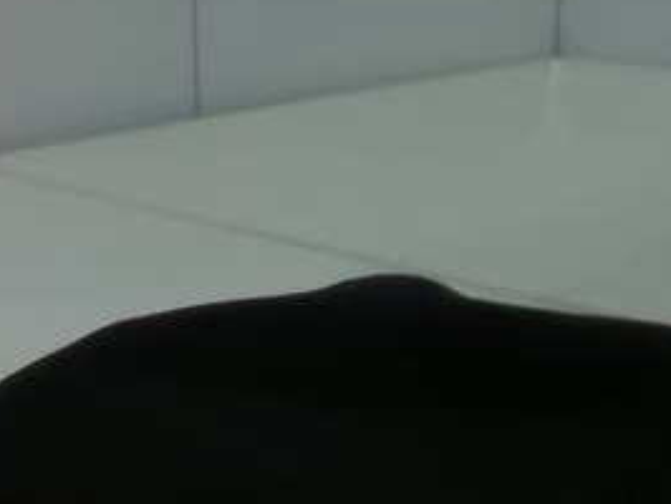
- Between pixel [621, 114] and pixel [583, 44], how far is it, in centimeters?
- 27 cm
- Quick one: depth of pixel [374, 69], in centimeters?
- 116 cm
- is pixel [583, 44] nearer to camera compared to pixel [44, 313]
True or false?
- false
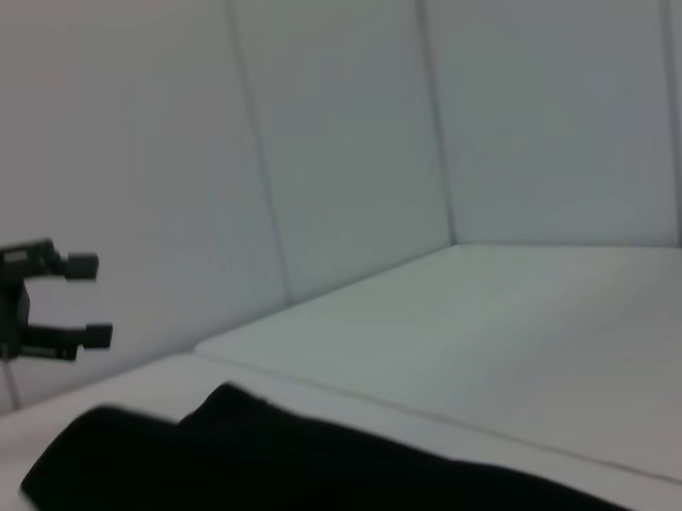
- Between pixel [634, 426] and pixel [113, 53], how far is it, in centimeters?
- 69 cm
- Quick one: depth of pixel [518, 116], in centimeters?
- 107 cm
- is pixel [263, 193] nearer to camera compared to pixel [634, 426]
True or false?
- false
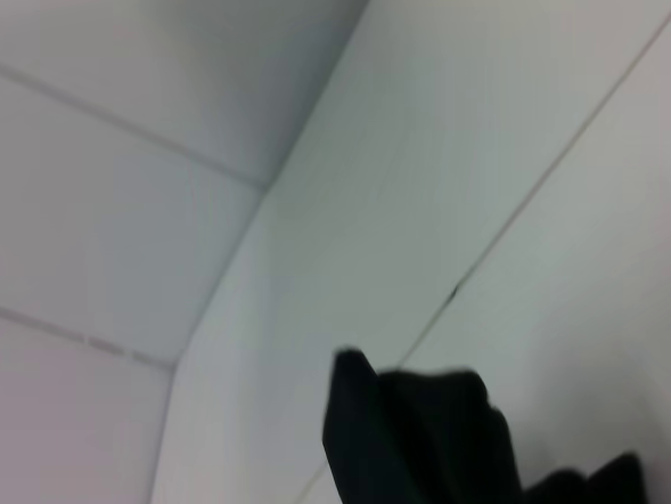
- Between pixel [648, 477] and pixel [7, 194], how far is it, in centimeters?
- 100 cm
- Quick one: depth of pixel [472, 143], in centimeters?
- 47 cm
- is pixel [314, 392] nearer to camera compared to pixel [104, 366]
True or false?
- true
